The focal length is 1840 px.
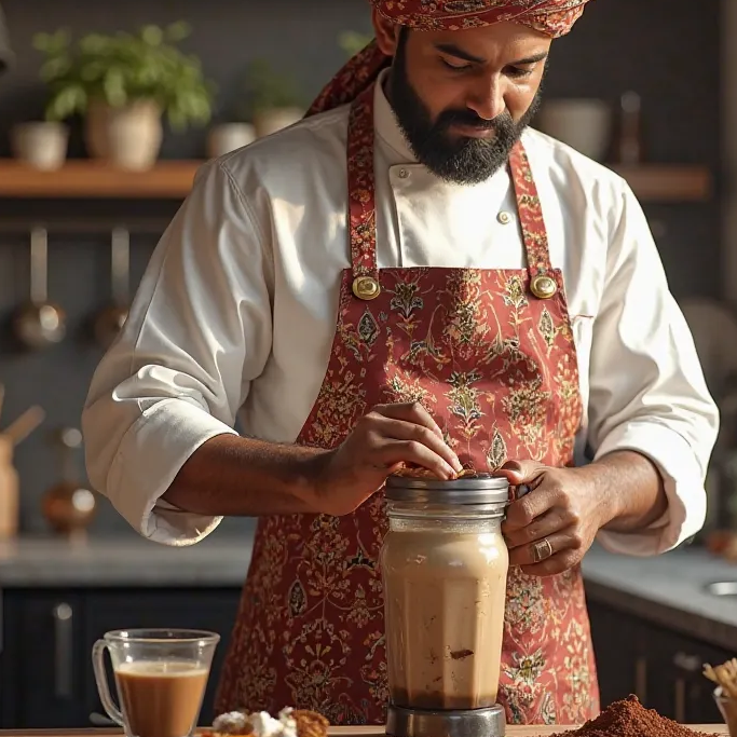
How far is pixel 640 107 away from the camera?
15.4ft

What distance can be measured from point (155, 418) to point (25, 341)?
2719 mm

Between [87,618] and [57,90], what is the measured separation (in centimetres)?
132

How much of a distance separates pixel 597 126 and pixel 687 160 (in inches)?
13.0

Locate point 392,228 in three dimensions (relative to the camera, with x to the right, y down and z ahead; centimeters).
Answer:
(3, -17, 224)

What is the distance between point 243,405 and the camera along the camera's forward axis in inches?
90.4

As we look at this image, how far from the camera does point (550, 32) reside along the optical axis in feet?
6.80

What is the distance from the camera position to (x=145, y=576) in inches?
156

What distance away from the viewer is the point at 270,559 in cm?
223

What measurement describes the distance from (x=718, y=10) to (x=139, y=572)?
2.11m

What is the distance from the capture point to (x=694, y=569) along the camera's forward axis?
3.92 metres

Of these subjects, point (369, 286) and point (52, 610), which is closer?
point (369, 286)

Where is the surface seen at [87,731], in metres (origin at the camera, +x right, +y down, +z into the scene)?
(-0.27, 0.35, 1.81)

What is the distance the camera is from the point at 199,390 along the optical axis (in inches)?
82.0

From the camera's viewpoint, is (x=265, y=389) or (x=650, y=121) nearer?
(x=265, y=389)

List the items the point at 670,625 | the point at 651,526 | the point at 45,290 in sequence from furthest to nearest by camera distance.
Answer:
the point at 45,290, the point at 670,625, the point at 651,526

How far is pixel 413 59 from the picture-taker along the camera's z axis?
2194 mm

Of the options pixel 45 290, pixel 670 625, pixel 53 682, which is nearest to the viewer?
pixel 670 625

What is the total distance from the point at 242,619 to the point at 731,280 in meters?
2.71

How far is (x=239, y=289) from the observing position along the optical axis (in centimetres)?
217

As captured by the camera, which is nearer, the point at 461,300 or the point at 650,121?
the point at 461,300

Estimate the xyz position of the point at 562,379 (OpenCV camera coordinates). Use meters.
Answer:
(0.24, 0.01, 2.24)

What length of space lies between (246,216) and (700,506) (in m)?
0.64
